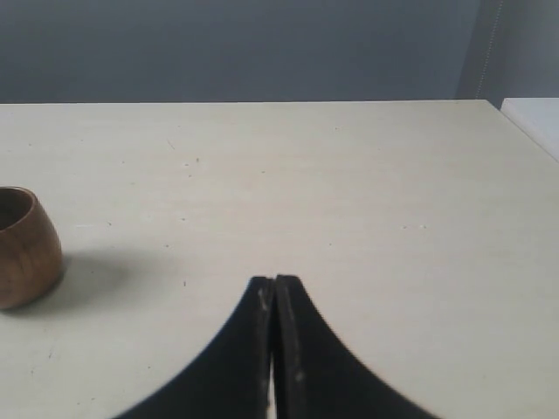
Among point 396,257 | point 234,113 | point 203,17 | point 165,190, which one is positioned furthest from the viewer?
point 203,17

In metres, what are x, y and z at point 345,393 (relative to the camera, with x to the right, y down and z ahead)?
(0.010, 0.030, 0.065)

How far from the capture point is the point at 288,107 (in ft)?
2.109

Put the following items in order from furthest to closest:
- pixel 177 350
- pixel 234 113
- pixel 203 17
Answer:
pixel 203 17 → pixel 234 113 → pixel 177 350

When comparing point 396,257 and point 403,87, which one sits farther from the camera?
point 403,87

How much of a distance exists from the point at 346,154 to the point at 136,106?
1.042 feet

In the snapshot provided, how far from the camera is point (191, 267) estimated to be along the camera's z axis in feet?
1.210

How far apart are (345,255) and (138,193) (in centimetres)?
22.7

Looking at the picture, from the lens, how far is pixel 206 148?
0.536 m

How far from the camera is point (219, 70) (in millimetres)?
858

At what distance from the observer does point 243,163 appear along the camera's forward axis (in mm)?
511

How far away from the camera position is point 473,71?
892 millimetres

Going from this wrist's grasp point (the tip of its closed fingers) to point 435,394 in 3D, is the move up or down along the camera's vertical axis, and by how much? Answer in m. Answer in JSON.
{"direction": "down", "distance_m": 0.100}

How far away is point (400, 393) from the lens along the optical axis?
0.927 feet

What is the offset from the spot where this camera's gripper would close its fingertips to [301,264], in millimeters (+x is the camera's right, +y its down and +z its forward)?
(21, 31, 255)

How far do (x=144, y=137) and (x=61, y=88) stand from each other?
1.405 feet

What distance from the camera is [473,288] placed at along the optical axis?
0.356 m

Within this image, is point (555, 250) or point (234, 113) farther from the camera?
point (234, 113)

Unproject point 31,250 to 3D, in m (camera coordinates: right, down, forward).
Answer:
(-0.176, 0.043, 0.311)

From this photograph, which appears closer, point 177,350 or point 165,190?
point 177,350

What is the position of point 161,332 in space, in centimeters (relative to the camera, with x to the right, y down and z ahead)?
(-8.5, 10.2, 31.5)

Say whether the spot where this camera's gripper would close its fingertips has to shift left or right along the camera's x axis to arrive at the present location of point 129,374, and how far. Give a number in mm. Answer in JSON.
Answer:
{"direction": "left", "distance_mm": 98}

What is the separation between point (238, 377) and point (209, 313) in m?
0.271

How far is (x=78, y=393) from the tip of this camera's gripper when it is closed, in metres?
0.224

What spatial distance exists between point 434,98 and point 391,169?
1.635 feet

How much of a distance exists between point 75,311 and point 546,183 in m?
0.484

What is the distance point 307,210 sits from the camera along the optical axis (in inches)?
17.24
